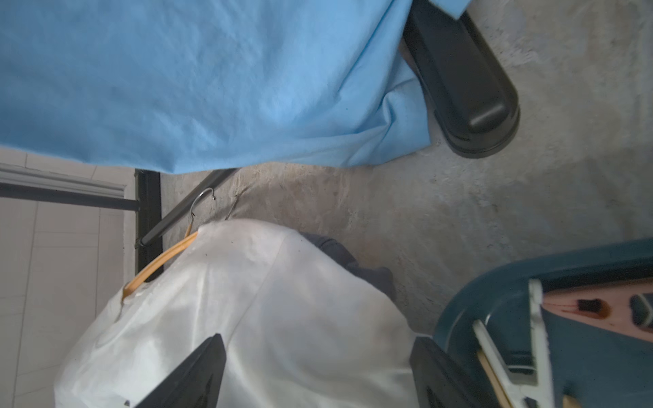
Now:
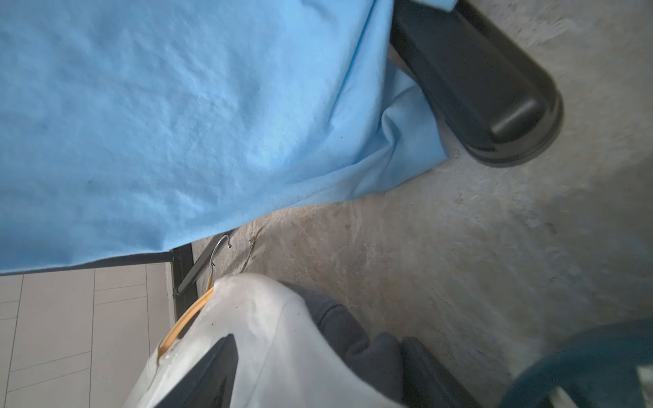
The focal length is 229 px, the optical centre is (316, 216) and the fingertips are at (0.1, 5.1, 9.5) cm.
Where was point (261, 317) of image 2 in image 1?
[260, 247]
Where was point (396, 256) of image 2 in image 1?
[374, 222]
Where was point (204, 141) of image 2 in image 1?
[225, 80]
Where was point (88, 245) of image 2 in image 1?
[106, 150]
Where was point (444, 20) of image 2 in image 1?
[450, 26]
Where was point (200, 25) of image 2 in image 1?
out of view
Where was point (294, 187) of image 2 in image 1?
[302, 141]
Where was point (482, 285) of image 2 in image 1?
[439, 249]
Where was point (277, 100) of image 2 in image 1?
[296, 58]
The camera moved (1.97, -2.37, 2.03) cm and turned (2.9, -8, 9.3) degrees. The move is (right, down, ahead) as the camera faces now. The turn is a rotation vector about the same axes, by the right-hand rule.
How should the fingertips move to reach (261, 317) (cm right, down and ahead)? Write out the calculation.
Same point in image 1: (260, 247)
Lens distortion: small, but non-square pixels can throw off triangulation
Depth by eye ≈ 12.3 cm
Right of the camera ≈ -2.9 cm
Down from the camera ≈ 5.0 cm
Offset = (right, down, depth) - fingertips = (-2.9, 5.0, 12.3) - (0.1, 5.1, 9.5) = (-3.0, -0.1, 2.8) cm
Between the fingers? no
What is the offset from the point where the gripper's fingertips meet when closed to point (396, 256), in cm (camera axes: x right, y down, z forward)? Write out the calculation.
Same point in image 1: (374, 222)
Lens distortion: small
Corrected for the turn = (374, 222) rotated by (-2.9, 8, -9.3) degrees = (411, 222)
Disparity in y = 222 - 256 = -34 px
Pixels from centre = 222 - 216 = 6 px
Depth = (focal length * move down - pixels from centre * move ahead) / disparity = (229 * (-2.37) - 6 * 2.03) / (-34) = (-542.73 - 12.18) / (-34) = -554.91 / (-34) = 16.3 cm
Right of the camera = (x - centre x) * depth / focal length = (396 - 316) * 16.3 / 229 = 5.7 cm
Down from the camera = (y - centre y) * depth / focal length = (256 - 216) * 16.3 / 229 = 2.8 cm
Offset = (right, down, depth) - fingertips = (5.7, 2.8, 16.3) - (0.1, 5.1, 9.5) = (5.6, -2.3, 6.8) cm
Between the fingers? no
